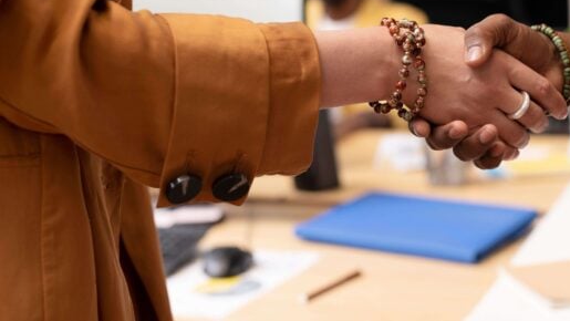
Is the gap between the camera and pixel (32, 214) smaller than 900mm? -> no
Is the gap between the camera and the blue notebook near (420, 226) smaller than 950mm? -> no
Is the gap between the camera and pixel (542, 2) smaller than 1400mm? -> no
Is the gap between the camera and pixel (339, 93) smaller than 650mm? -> no
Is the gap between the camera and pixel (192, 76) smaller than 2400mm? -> yes
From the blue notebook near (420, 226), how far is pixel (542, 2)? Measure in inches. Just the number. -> 53
